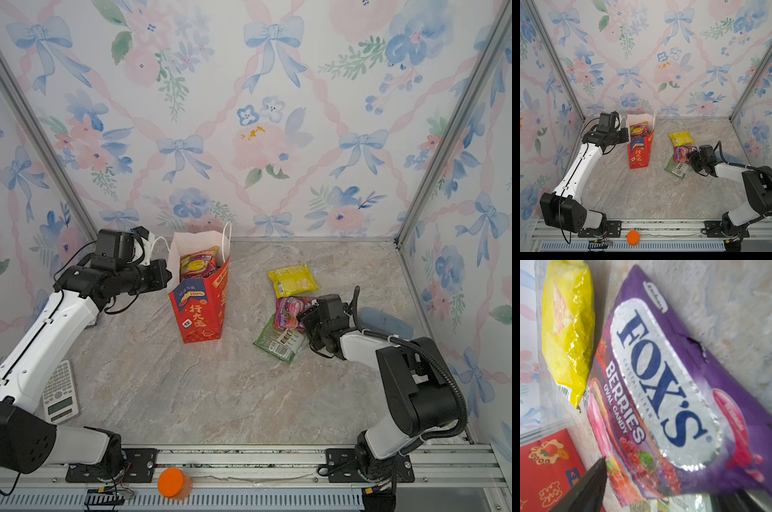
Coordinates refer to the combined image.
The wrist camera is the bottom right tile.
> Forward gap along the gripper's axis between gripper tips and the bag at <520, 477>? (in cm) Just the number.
8.1
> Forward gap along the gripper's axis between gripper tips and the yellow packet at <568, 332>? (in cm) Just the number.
7.0
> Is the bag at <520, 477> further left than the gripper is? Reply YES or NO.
YES.
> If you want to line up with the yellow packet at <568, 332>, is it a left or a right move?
left
